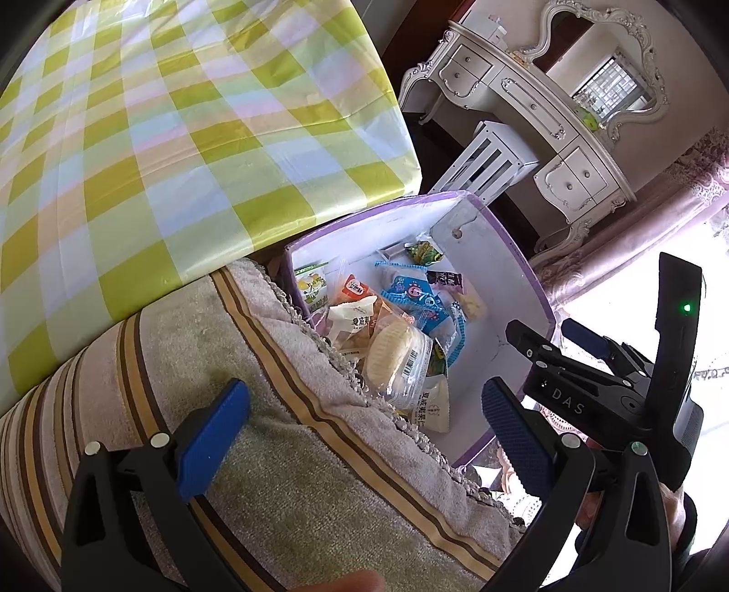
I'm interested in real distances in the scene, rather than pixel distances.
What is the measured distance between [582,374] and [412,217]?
28.3 cm

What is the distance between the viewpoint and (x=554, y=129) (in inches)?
32.44

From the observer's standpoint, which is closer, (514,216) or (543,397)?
(543,397)

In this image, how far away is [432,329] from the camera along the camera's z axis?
1.137 ft

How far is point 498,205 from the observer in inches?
61.80

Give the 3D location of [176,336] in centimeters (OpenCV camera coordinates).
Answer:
(-9.0, 1.6, 11.1)

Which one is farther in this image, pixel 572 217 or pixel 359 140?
pixel 572 217

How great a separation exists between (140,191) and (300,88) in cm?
22.7

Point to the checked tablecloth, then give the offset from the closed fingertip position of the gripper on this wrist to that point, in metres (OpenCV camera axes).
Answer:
[160,137], offset (-0.192, -0.190, 0.044)

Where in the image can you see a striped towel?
[283,456]

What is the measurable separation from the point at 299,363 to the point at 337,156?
0.208m

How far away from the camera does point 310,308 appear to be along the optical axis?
0.946 ft

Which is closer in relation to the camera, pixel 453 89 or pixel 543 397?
pixel 543 397

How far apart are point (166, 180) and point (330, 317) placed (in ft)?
0.633

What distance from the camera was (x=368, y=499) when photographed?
3.37 inches

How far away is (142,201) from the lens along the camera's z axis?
0.497 feet

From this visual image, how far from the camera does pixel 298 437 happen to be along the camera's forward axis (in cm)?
9.9

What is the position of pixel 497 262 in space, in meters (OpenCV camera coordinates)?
(0.202, -0.062, 0.397)

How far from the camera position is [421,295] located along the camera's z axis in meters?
0.346
